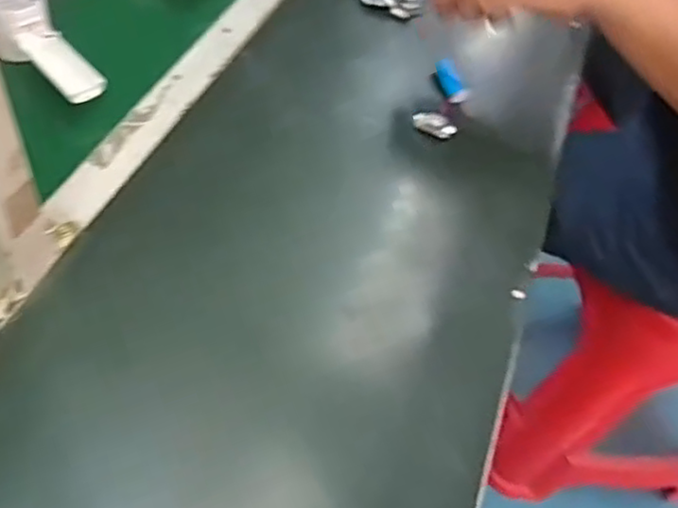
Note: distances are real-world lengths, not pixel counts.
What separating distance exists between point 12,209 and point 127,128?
0.610 feet

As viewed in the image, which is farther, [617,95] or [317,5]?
[617,95]

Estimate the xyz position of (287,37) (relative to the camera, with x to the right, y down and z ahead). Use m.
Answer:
(-0.053, -0.219, 0.639)

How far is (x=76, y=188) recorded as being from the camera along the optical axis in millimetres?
472

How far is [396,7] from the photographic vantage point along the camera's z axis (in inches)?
27.22

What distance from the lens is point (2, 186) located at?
0.350m

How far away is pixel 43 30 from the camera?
0.548 m

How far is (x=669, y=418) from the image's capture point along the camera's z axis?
1.317 meters

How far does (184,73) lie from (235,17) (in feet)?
0.348

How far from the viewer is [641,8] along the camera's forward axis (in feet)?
1.700

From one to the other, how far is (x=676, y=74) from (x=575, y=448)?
719 mm

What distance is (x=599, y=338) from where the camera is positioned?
100.8 cm

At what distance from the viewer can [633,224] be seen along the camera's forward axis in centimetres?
81.1

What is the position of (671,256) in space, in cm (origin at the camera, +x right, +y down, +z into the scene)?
(36.5, -0.2, 81.1)

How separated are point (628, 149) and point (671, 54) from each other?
258 millimetres

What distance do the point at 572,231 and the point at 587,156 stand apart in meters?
0.101

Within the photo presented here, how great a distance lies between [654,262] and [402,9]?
1.362 feet

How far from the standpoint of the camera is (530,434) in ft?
3.698

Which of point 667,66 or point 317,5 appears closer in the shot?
point 667,66

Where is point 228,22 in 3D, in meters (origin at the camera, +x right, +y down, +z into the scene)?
(-0.115, -0.239, 0.641)

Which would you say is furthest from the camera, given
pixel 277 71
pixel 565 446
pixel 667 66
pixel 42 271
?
pixel 565 446

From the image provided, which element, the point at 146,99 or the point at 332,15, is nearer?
the point at 146,99

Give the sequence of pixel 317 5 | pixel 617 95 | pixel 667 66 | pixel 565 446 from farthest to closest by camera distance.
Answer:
pixel 565 446
pixel 617 95
pixel 317 5
pixel 667 66
